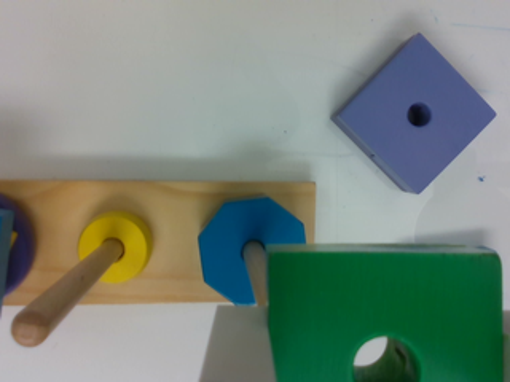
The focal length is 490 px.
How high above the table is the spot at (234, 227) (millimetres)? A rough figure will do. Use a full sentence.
Relative to the table, the height of the spot at (234, 227) is 51mm.
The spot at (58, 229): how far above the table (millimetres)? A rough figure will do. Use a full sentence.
Relative to the table, the height of the spot at (58, 229) is 19mm.
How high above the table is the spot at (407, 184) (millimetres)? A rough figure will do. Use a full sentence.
The spot at (407, 184) is 29mm above the table.
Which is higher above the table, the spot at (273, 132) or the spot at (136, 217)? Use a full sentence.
Of the spot at (273, 132) and the spot at (136, 217), the spot at (136, 217) is higher.
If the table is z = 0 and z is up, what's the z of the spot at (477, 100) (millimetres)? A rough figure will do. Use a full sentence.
Relative to the table, the height of the spot at (477, 100) is 29mm.
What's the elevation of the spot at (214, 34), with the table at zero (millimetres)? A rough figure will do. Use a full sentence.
Measured up from the table, the spot at (214, 34) is at 0mm.
